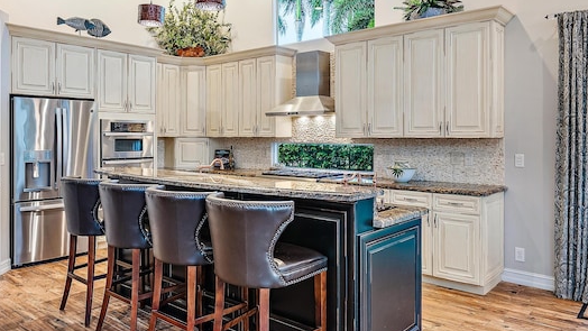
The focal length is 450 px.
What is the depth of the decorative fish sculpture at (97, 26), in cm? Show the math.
Edge pixels: (87, 31), (111, 31)
Actual size ≈ 31.0 cm
Size in pixels = 111 - 87 = 24 px
Depth = focal length × actual size / size in pixels = 450 × 31.0 / 24 = 581.2 cm
